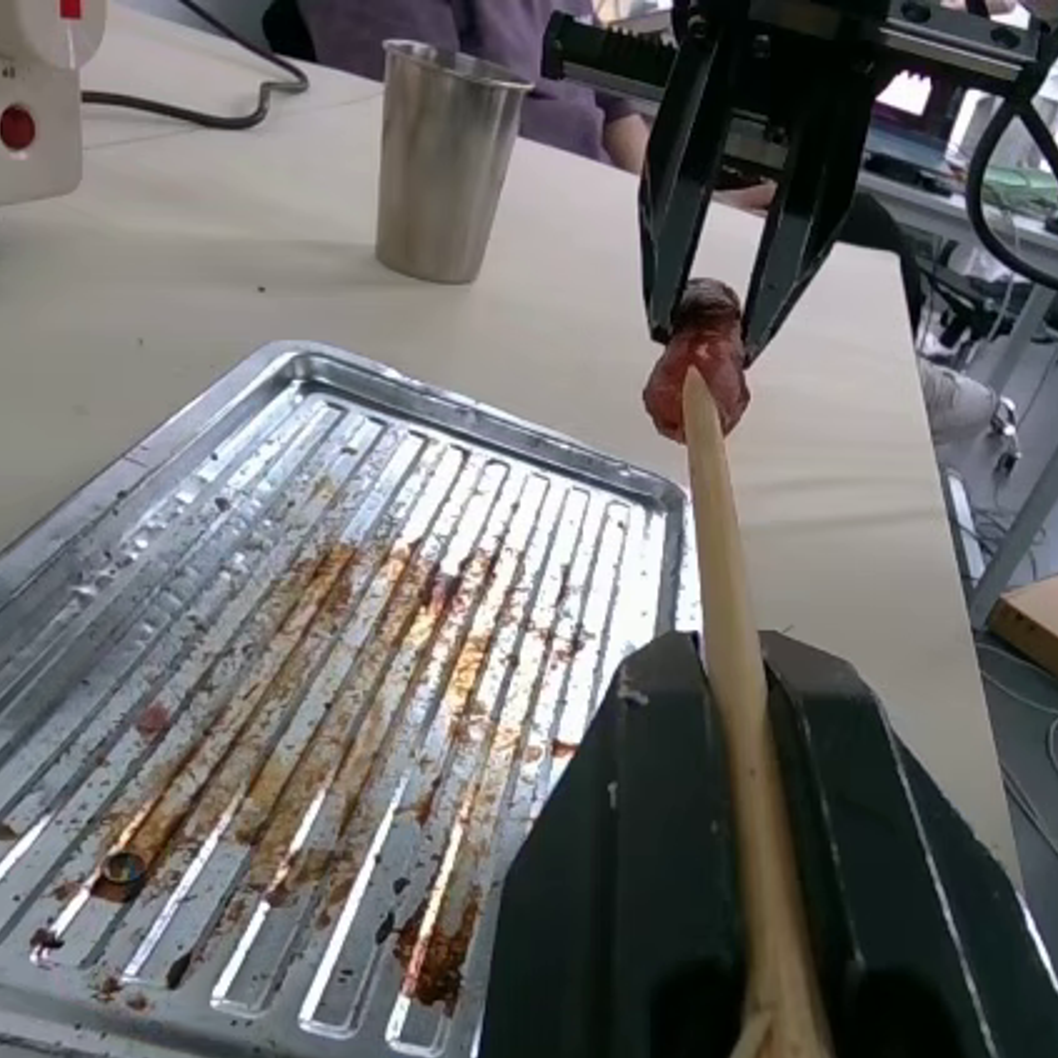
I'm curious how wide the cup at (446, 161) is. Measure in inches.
2.1 inches.
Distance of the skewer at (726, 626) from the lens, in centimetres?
9.2 centimetres.
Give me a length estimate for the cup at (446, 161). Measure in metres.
0.101 metres.
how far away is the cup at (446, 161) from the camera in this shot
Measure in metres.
0.426 metres.
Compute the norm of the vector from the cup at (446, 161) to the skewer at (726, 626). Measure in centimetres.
39.9 centimetres.
